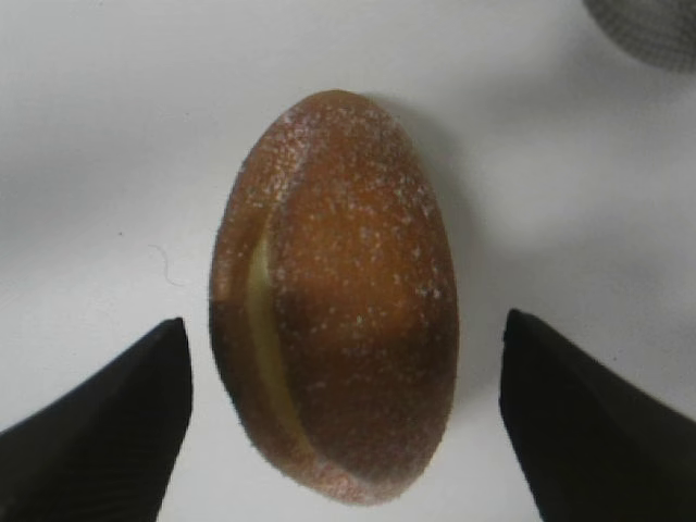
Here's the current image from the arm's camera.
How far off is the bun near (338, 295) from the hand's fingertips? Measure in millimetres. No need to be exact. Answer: approximately 15 millimeters
